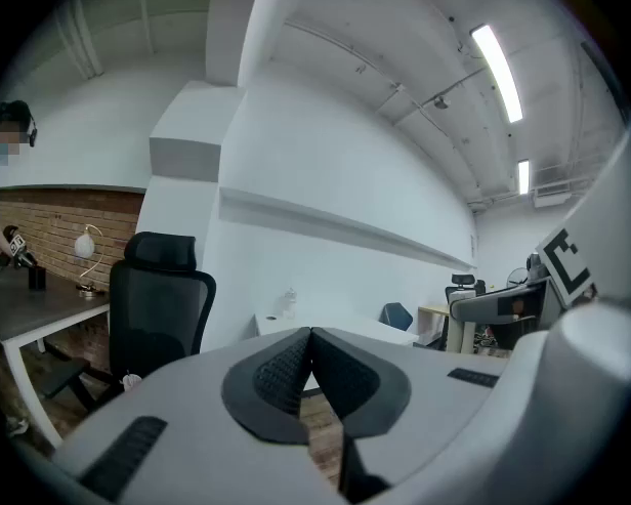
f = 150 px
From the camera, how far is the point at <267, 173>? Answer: It's about 82.2 centimetres away.
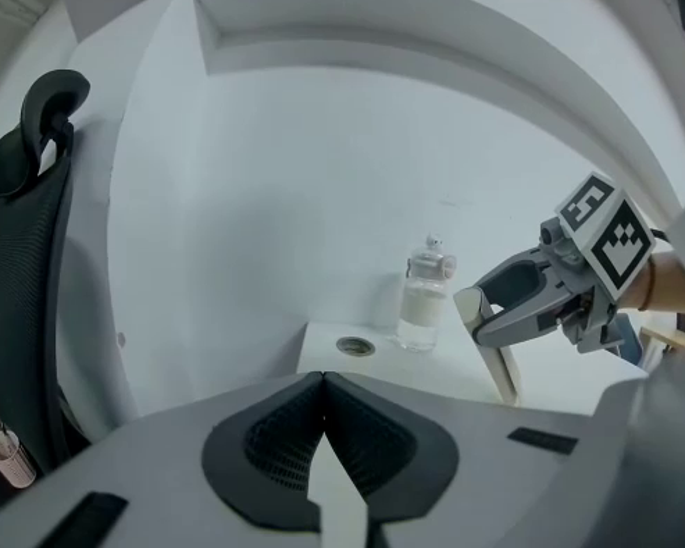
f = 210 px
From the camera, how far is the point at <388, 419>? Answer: It's about 6.6 centimetres away.
